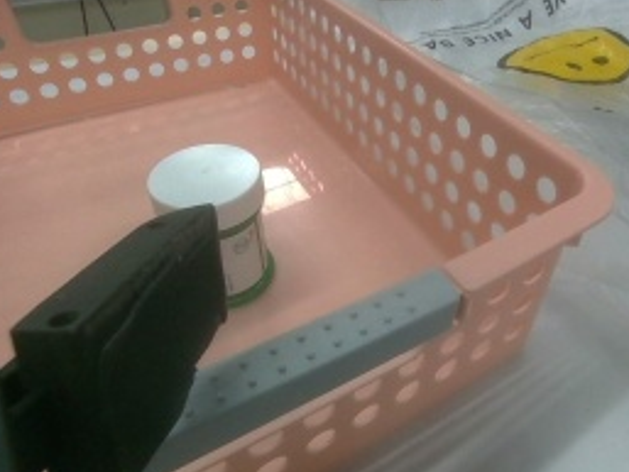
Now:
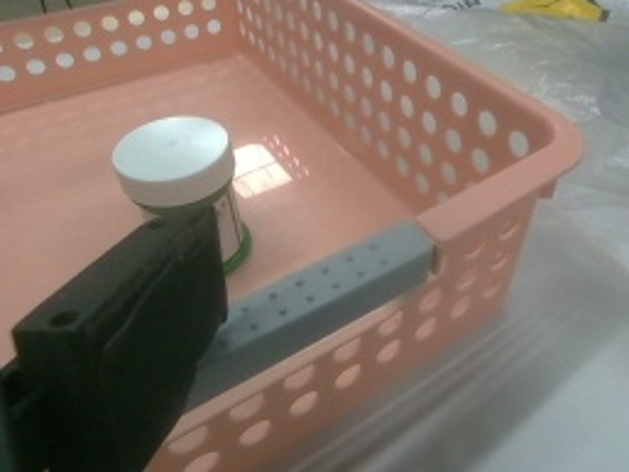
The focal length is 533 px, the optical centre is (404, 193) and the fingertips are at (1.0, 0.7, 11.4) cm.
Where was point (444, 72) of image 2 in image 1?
[474, 113]
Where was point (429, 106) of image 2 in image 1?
[458, 145]
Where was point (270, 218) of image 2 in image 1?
[294, 246]
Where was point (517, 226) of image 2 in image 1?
[542, 271]
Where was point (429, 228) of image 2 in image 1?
[457, 277]
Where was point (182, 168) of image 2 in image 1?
[214, 196]
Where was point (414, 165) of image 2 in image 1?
[440, 201]
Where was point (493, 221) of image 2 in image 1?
[520, 270]
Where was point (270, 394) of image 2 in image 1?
[289, 432]
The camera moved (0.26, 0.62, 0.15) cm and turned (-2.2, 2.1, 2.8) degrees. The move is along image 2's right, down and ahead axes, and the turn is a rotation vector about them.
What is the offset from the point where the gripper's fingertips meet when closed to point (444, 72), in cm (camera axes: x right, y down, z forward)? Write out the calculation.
In image 1: (474, 113)
Lens distortion: small
Without the rotation = (474, 113) rotated by (2.2, -2.1, -2.8) degrees = (450, 89)
Shift in y = 89 - 72 = 17 px
Pixels from centre = 89 - 193 = -104 px
Depth = (focal length · move down - pixels from centre · move ahead) / shift = (533 · 0.62 - (-104) · 0.15) / 17 = (330.46 - (-15.6)) / 17 = 346.06 / 17 = 20.4 cm
Right of the camera = (x - centre x) · depth / focal length = (444 - 404) · 20.4 / 533 = 1.5 cm
Down from the camera = (y - centre y) · depth / focal length = (72 - 193) · 20.4 / 533 = -4.6 cm
Offset = (right, down, depth) - fingertips = (1.5, -4.6, 20.4) - (1.0, 0.7, 11.4) = (0.5, -5.3, 9.0) cm
Is that point where the fingertips would close? no
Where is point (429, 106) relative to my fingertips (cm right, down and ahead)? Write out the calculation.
In image 1: (458, 145)
Lens distortion: small, but the parallax is too slight for a reliable depth
Estimated depth ≈ 20.9 cm
Right of the camera = (x - centre x) · depth / focal length = (429 - 404) · 20.9 / 533 = 1.0 cm
Down from the camera = (y - centre y) · depth / focal length = (106 - 193) · 20.9 / 533 = -3.4 cm
Offset = (right, down, depth) - fingertips = (1.0, -3.4, 20.9) - (1.0, 0.7, 11.4) = (0.0, -4.1, 9.5) cm
Is that point where the fingertips would close? no
